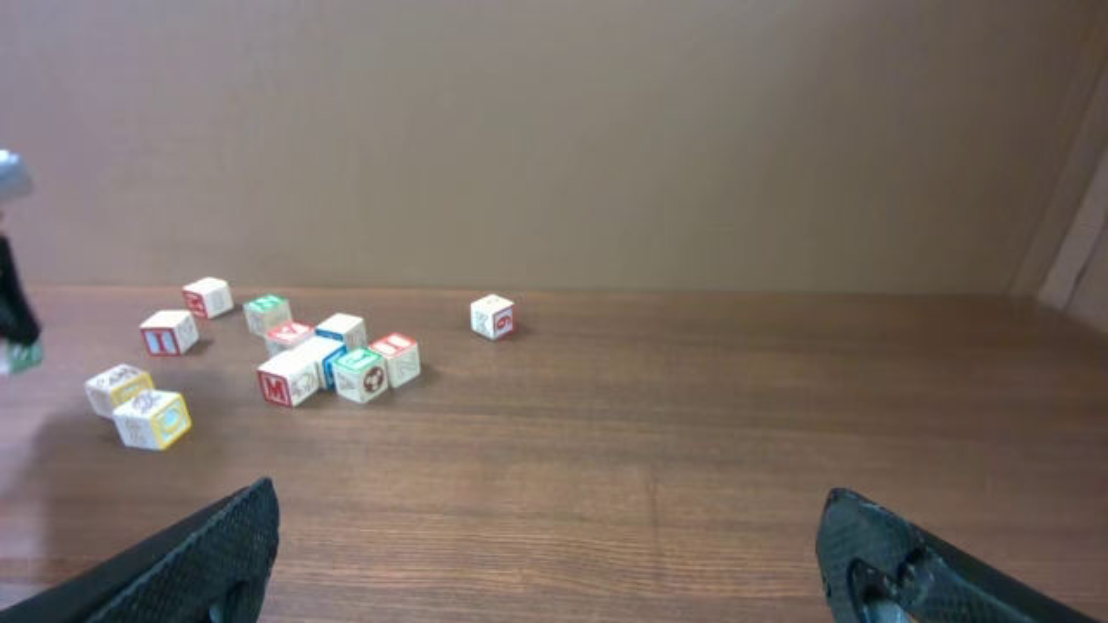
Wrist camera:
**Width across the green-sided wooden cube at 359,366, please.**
Approximately 3.6 centimeters.

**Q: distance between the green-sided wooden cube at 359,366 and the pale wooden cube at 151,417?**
Roughly 13.7 centimeters in a straight line.

